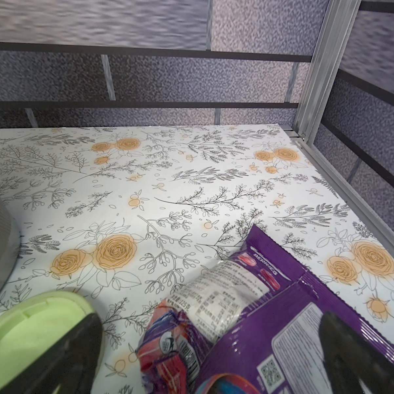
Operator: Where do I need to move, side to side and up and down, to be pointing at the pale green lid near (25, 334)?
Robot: I'd say 5.0 in to the left and 2.3 in down.
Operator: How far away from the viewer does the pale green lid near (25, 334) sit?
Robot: The camera is 6.0 in from the pale green lid near (25, 334).
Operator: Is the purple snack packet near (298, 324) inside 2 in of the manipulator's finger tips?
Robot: No.
